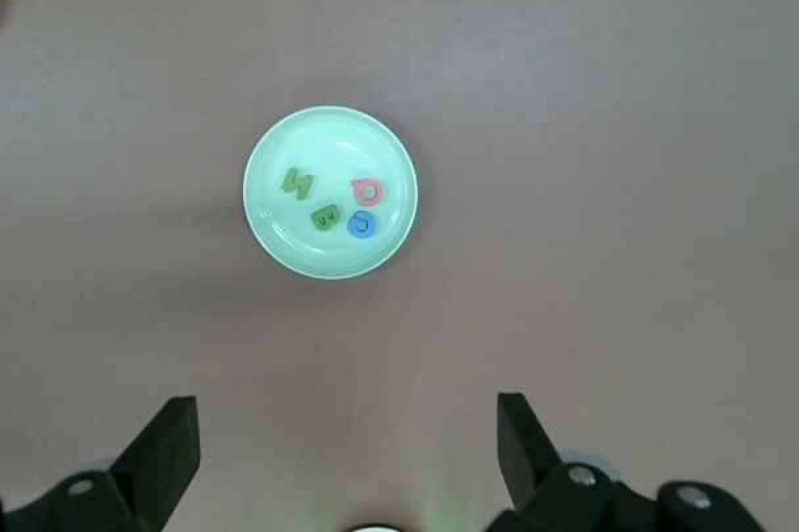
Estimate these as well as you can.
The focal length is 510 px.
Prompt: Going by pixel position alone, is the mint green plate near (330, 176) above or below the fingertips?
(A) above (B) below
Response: A

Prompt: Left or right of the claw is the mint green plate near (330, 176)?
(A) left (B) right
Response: A

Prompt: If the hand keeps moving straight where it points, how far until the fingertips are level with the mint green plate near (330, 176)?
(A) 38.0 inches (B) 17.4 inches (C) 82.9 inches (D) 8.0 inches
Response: B

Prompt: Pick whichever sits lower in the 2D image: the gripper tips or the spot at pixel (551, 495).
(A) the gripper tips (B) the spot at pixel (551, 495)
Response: B

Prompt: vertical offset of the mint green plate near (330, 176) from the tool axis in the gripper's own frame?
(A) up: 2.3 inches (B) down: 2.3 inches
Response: A

